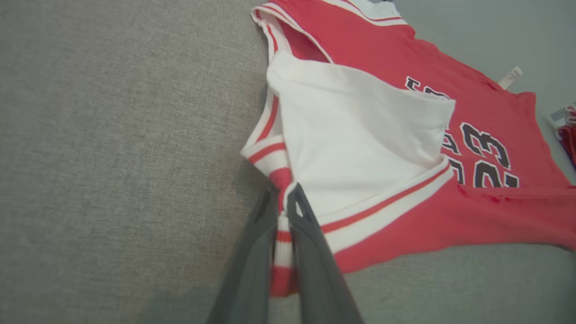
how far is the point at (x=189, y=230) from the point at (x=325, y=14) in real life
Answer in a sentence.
The distance separating the point at (x=325, y=14) and the point at (x=189, y=230) is roughly 22.8 centimeters.

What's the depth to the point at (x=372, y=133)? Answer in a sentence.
The point at (x=372, y=133) appears at a camera distance of 16.3 centimeters.

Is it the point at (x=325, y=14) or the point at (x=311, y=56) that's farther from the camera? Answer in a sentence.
In terms of distance to the camera, between the point at (x=325, y=14) and the point at (x=311, y=56) the larger belongs to the point at (x=325, y=14).

